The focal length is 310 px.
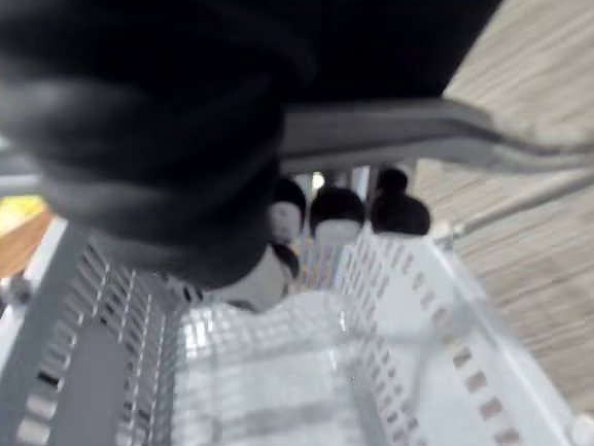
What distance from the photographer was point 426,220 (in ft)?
0.370

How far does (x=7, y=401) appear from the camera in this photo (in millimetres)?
128

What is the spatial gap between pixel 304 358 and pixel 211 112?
35.9cm

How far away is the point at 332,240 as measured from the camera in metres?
0.114

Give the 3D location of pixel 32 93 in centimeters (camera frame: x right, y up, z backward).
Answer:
(-3.6, 1.8, -4.1)

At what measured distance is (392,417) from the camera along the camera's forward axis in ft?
0.897

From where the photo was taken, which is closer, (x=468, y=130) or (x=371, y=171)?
(x=468, y=130)

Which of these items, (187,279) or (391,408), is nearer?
(187,279)

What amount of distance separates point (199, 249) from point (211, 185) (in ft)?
0.047

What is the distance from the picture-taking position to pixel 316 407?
32.3cm

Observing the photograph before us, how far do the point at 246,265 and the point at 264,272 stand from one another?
1.4 centimetres

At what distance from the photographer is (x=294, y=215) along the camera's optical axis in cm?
10.1

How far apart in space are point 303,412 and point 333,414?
0.031m

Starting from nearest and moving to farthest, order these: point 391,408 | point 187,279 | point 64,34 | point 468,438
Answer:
1. point 64,34
2. point 187,279
3. point 468,438
4. point 391,408

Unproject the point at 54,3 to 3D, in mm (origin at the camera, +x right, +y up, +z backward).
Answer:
(-28, 25, -35)

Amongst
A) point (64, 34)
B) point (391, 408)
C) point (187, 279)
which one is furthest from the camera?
point (391, 408)

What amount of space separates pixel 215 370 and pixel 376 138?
359mm

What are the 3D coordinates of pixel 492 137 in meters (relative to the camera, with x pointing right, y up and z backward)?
(0.046, 0.020, -0.078)

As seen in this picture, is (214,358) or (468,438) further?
(214,358)

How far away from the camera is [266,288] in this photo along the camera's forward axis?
8.9 cm

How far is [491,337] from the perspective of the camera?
0.520ft

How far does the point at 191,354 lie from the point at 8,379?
245 millimetres

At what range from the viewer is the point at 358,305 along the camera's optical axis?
1.119 ft
